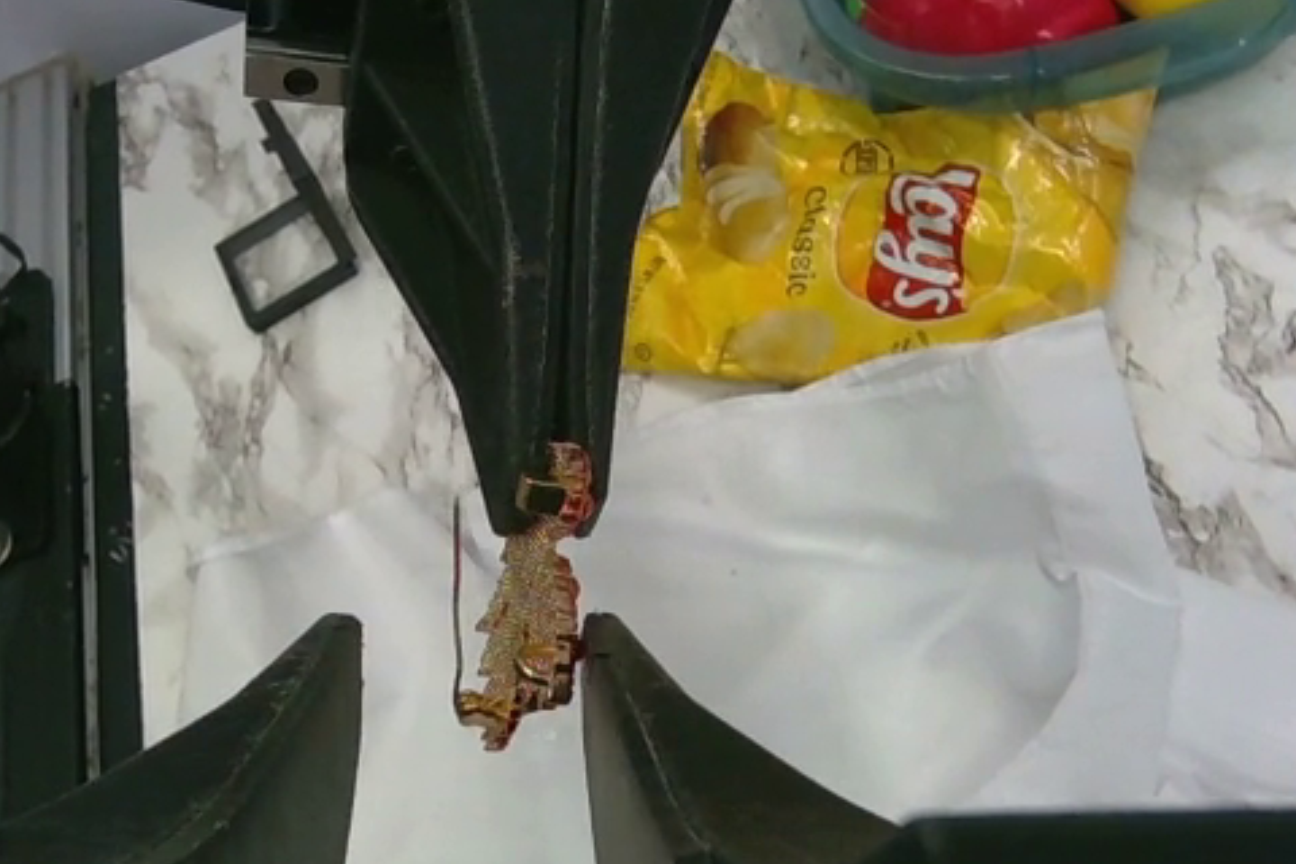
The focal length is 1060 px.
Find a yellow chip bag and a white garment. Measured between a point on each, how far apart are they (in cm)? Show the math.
Yellow chip bag: at (838, 236), depth ≈ 48.5 cm
White garment: at (897, 568), depth ≈ 43.7 cm
Offset in the image plane ≈ 14.9 cm
Depth offset = 48.5 - 43.7 = 4.8 cm
Straight-line distance = sqrt(offset in the image plane^2 + depth offset^2) = sqrt(14.9^2 + 4.8^2) = 15.7 cm
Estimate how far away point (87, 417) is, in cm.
62.2
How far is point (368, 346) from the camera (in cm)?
57.3
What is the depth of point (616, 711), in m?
0.107
